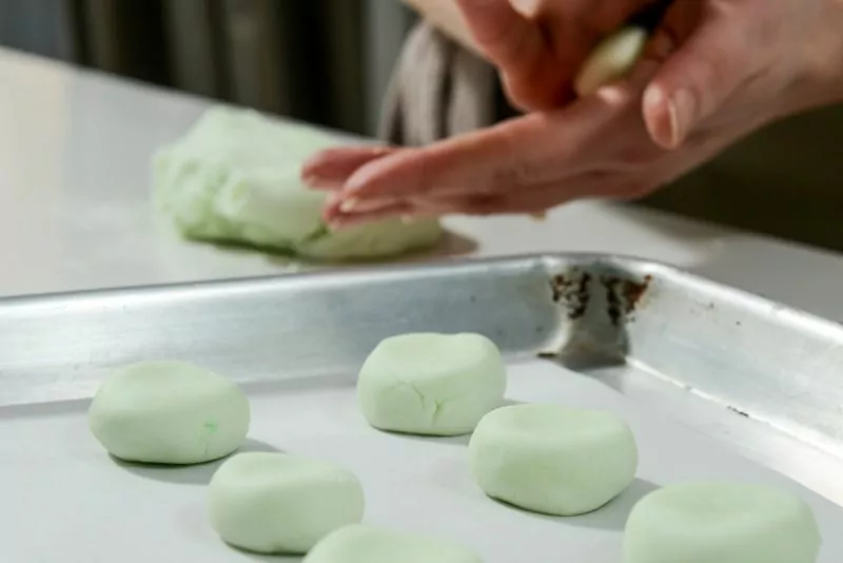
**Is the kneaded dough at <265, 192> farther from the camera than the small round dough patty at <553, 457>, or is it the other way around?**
kneaded dough

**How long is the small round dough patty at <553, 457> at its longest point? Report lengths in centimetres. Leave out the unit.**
5.1

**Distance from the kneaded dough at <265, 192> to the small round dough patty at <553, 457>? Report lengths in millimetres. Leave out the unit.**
243

